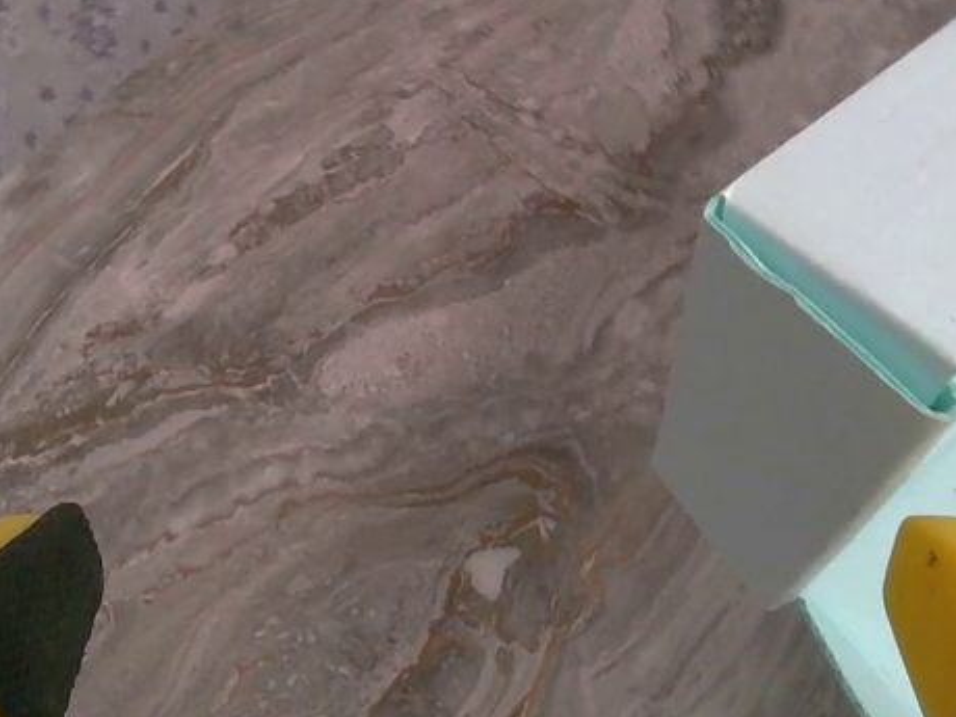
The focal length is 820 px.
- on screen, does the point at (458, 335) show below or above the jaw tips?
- Above
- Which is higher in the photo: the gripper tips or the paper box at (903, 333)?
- The paper box at (903, 333)
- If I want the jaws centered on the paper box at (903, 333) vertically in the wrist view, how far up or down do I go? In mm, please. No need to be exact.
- Up by 21 mm
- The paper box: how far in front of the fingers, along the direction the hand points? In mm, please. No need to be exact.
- 17 mm
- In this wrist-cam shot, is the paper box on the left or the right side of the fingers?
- Right
